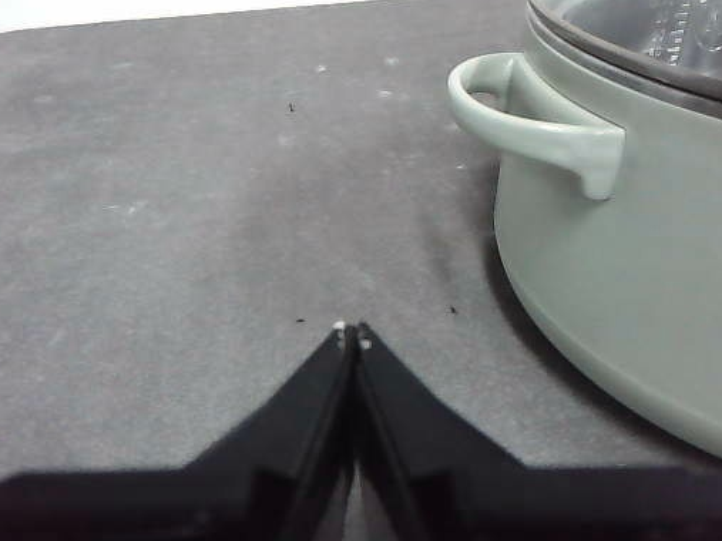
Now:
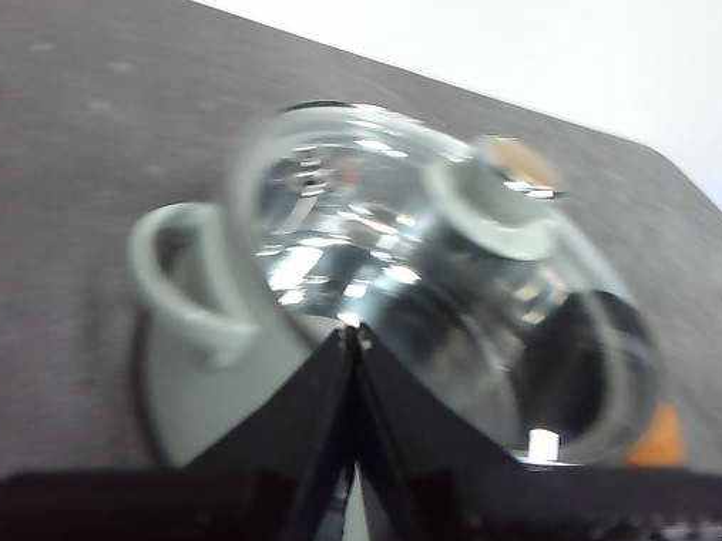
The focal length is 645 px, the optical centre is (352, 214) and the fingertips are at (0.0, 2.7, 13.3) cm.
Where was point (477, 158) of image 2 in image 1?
out of view
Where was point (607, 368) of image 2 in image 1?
out of view
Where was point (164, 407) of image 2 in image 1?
[540, 299]
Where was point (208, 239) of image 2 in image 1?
[520, 75]
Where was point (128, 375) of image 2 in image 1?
[493, 298]
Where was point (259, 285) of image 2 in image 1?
[601, 69]
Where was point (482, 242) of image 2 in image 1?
out of view
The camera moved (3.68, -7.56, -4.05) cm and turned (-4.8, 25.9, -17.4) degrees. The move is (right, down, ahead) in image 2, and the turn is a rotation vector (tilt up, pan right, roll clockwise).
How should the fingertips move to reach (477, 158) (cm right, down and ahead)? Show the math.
In image 1: out of view, so can't triangulate
Depth ≈ 30.0 cm
Right of the camera = (x - centre x) * depth / focal length = (477 - 352) * 30.0 / 645 = 5.8 cm
Down from the camera = (y - centre y) * depth / focal length = (158 - 214) * 30.0 / 645 = -2.6 cm
Offset = (right, down, depth) - fingertips = (5.8, -2.6, 30.0) - (0.0, 2.7, 13.3) = (5.8, -5.3, 16.7) cm
Between the fingers? no
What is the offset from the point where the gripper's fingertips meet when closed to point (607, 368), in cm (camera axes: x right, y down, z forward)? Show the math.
In image 1: out of view, so can't triangulate
Depth ≈ 35.4 cm
Right of the camera = (x - centre x) * depth / focal length = (607 - 352) * 35.4 / 645 = 14.0 cm
Down from the camera = (y - centre y) * depth / focal length = (368 - 214) * 35.4 / 645 = 8.5 cm
Offset = (right, down, depth) - fingertips = (14.0, 8.5, 35.4) - (0.0, 2.7, 13.3) = (14.0, 5.8, 22.1) cm
Between the fingers? no
